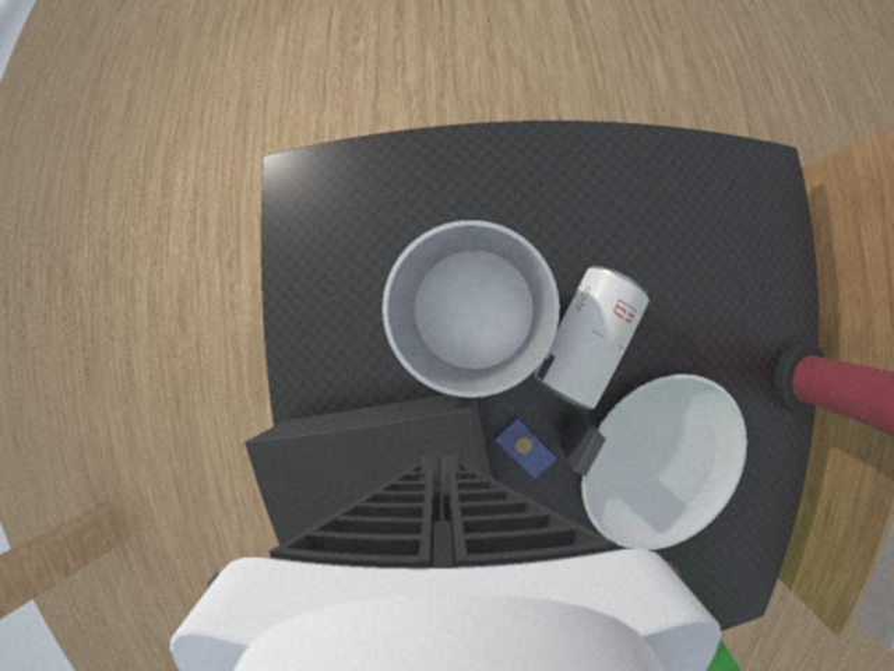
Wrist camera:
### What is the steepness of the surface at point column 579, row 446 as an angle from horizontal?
~89°

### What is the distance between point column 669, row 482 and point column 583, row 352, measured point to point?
~21.4 centimeters

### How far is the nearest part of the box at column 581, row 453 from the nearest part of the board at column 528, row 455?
~1.1 centimeters

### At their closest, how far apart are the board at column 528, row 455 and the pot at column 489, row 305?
~5.3 centimeters

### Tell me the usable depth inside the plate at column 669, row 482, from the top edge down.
~2.1 centimeters

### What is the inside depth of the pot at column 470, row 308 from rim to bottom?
~9.0 centimeters

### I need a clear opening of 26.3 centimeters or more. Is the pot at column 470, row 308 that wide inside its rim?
no

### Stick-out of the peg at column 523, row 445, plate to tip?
~1.0 centimeters

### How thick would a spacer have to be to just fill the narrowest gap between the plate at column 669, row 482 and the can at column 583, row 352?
~2.3 centimeters

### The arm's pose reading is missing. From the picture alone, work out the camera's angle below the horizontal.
~84°

